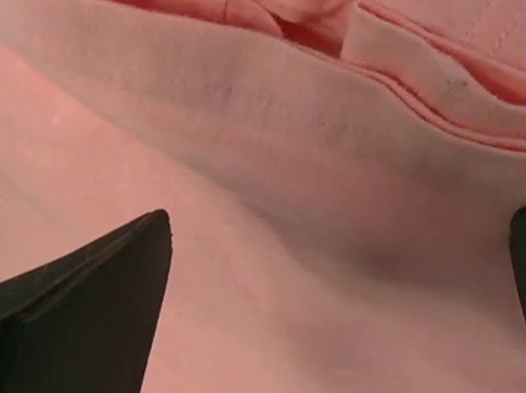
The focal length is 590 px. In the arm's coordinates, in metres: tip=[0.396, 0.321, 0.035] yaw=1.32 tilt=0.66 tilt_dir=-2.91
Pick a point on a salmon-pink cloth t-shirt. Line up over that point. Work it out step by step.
Salmon-pink cloth t-shirt: at (349, 24)
Going straight down, the gripper lands at: (343, 222)
Error right in the picture ≈ 0.003 m
Error up in the picture ≈ 0.050 m
Picture right, in the arm's axes = (cos(yaw), sin(yaw)) = (cos(1.32), sin(1.32)) = (0.248, 0.969)
Picture up, in the arm's axes = (-sin(yaw), cos(yaw)) = (-0.969, 0.248)
Move = error right × picture right + error up × picture up = 0.003 × (0.248, 0.969) + 0.050 × (-0.969, 0.248) = (-0.048, 0.015) m
New position = tip + move = (0.396, 0.321) + (-0.048, 0.015) = (0.348, 0.336) m
Length of the move = √((-0.048)² + 0.015²) = 0.050 m
Lined up before moving (within 0.02 m)? 0.050 ≥ 0.02, so no
